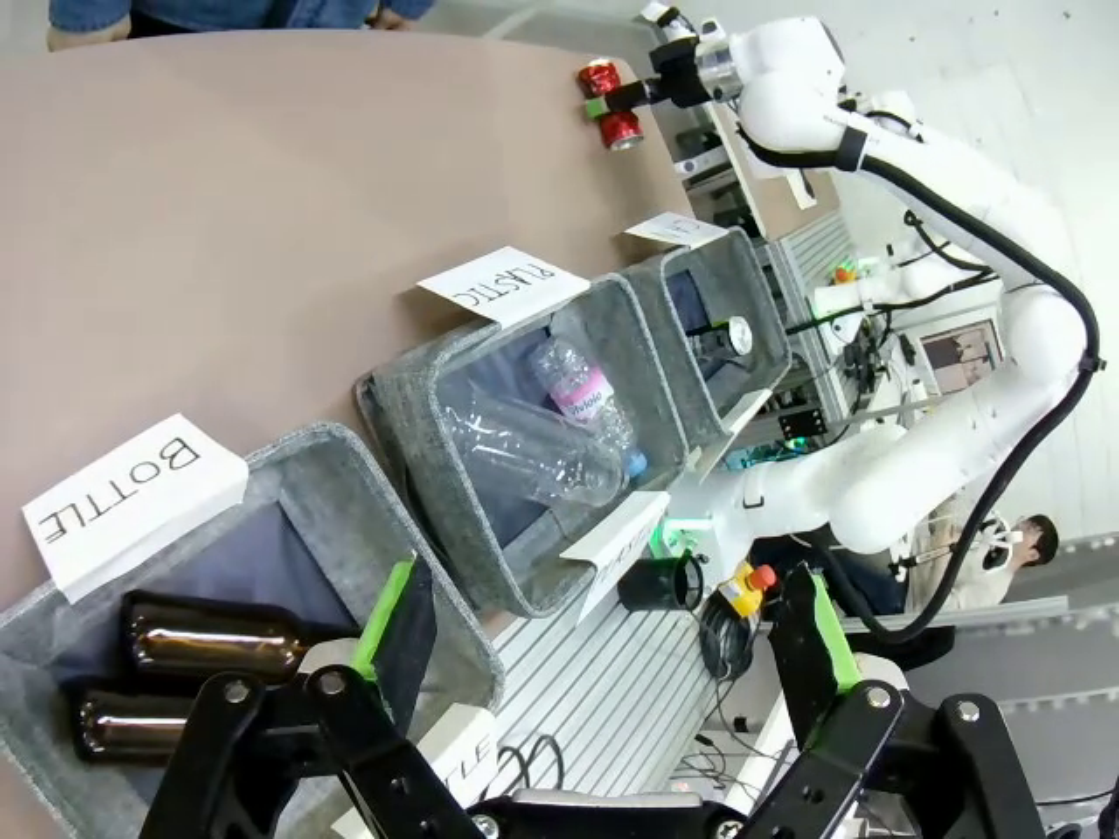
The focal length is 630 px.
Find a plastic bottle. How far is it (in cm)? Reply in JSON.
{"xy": [577, 383], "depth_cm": 66.7}
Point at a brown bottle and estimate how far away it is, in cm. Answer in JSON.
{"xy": [118, 726], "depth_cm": 27.7}
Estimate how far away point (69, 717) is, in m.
0.276
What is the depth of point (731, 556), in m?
0.991
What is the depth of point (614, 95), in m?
0.770
